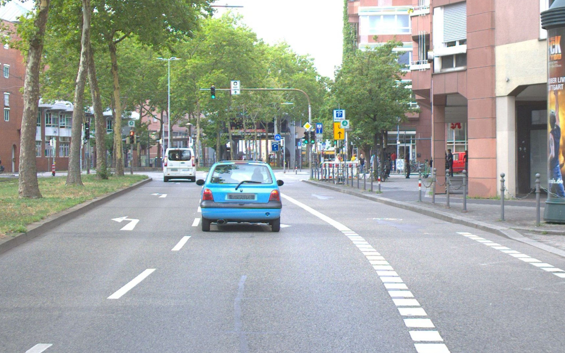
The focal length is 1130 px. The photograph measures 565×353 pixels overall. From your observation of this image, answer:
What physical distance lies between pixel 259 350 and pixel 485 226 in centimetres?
1595

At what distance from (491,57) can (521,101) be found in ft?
6.00

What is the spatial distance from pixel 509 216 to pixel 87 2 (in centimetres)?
2743

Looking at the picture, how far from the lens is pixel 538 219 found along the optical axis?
24906 mm

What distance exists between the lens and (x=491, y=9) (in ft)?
114

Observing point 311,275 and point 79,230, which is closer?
point 311,275

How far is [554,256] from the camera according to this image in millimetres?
17565

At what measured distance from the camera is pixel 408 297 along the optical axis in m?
12.2

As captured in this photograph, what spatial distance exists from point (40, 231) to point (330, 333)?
434 inches

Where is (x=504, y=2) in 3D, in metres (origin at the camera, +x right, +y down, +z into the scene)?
(6.75, -5.27, 34.36)

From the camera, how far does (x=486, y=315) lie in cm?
1098

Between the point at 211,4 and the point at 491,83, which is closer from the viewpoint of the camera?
the point at 491,83

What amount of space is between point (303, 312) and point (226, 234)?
10455mm

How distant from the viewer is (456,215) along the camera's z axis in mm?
27592

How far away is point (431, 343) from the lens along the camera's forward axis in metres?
9.34

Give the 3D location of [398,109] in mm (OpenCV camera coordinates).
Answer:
(6905, -3962, 67432)

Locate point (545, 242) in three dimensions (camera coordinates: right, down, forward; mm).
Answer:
(4716, 1172, 20282)

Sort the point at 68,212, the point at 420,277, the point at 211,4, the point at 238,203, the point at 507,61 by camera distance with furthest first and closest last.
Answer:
1. the point at 211,4
2. the point at 507,61
3. the point at 68,212
4. the point at 238,203
5. the point at 420,277

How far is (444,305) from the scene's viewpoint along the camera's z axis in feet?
38.1

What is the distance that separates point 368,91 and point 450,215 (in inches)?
1273

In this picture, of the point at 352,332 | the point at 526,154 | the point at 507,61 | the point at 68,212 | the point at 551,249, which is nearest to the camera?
the point at 352,332

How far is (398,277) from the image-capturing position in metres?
14.1

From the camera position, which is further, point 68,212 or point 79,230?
point 68,212
